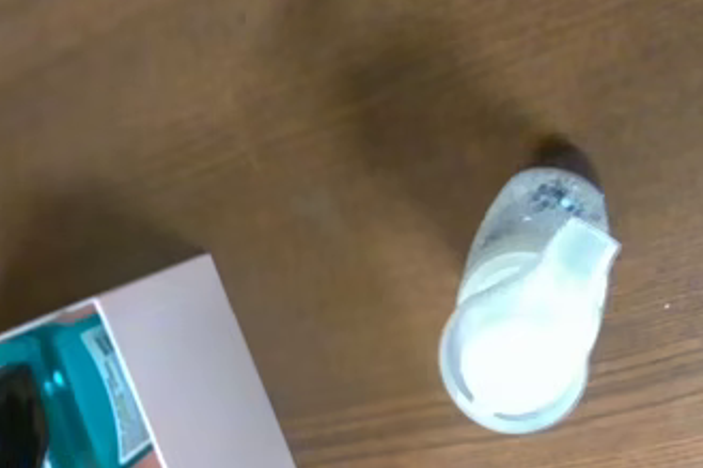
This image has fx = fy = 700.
I'm aiming for the white bottle at (528, 328): left or right from here? right
How far ahead along the tool axis is the white bottle at (528, 328) from the TCP (centimetres)? 6.1
